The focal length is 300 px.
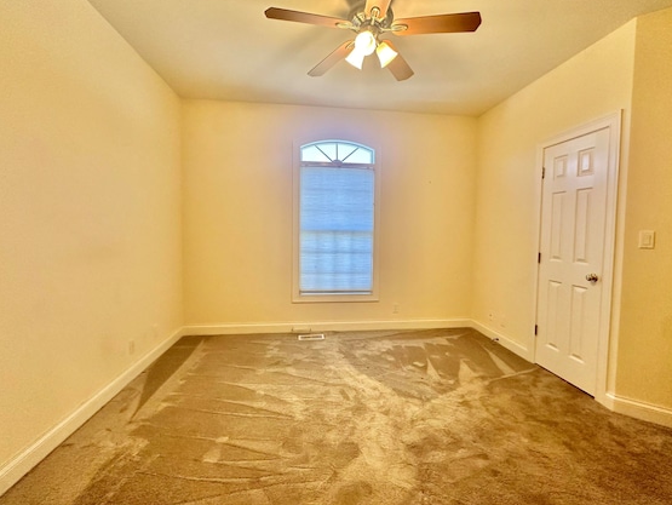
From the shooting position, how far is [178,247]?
3.50 meters

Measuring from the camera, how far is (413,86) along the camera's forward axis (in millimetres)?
3007

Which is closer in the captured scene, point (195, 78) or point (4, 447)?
point (4, 447)

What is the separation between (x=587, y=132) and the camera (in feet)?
7.57

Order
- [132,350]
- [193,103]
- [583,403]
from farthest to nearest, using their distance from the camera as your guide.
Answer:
1. [193,103]
2. [132,350]
3. [583,403]

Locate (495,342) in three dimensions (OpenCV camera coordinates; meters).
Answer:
(1.83, 1.01, 3.43)

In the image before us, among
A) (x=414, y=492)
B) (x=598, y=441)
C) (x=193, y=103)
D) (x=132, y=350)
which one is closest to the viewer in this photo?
(x=414, y=492)

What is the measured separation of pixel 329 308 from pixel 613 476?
2751 millimetres

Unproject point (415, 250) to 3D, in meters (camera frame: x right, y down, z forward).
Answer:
(1.04, -0.04, 3.87)

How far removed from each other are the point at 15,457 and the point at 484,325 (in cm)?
402

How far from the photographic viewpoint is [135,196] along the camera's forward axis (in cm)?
260

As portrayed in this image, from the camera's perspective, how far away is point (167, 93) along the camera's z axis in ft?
10.3

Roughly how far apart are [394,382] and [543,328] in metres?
1.52

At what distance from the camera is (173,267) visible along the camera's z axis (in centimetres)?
339

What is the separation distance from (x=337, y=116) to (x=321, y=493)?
3528 millimetres

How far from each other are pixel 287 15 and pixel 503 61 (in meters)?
1.93

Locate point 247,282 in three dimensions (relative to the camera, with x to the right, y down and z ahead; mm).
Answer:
(-1055, 355, 3697)

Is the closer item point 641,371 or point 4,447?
point 4,447

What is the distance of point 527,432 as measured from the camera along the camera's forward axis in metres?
1.92

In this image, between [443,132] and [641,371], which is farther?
[443,132]

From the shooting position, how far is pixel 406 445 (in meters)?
1.82

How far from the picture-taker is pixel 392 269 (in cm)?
386

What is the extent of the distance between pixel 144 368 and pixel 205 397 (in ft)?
2.79
